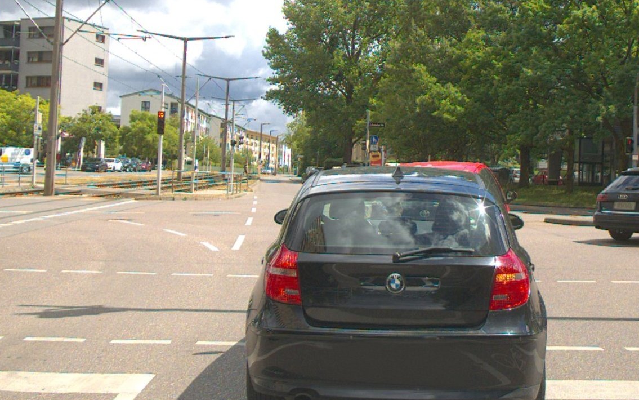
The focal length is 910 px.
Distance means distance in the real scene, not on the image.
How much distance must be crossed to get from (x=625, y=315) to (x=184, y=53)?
185 ft

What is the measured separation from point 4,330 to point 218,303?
227 centimetres

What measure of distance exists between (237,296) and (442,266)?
565cm

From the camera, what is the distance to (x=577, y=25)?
1427 inches

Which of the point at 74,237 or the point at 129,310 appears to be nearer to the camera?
the point at 129,310

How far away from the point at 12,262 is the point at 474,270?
30.2ft

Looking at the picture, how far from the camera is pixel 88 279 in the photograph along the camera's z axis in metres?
11.0

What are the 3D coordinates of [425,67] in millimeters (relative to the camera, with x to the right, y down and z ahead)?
(5272, -6269, 44799)

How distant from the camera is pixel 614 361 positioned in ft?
22.5

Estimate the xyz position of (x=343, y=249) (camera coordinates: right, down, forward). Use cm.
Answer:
(12, 25, 477)

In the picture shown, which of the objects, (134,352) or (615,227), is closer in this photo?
(134,352)

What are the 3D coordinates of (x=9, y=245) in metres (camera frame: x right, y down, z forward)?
(-4.92, 0.67, 14.69)

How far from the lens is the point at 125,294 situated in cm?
991

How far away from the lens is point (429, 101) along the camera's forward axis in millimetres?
44961

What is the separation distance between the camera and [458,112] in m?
43.2

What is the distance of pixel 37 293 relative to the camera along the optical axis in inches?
390

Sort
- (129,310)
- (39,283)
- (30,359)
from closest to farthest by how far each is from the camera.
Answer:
1. (30,359)
2. (129,310)
3. (39,283)

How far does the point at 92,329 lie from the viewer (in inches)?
312

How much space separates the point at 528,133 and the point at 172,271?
91.9 feet

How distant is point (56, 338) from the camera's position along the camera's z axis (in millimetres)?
7642

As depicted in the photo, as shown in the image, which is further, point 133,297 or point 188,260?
point 188,260

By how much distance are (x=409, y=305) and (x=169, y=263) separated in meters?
8.61

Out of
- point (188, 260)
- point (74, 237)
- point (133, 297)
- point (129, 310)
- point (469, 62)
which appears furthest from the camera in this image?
point (469, 62)
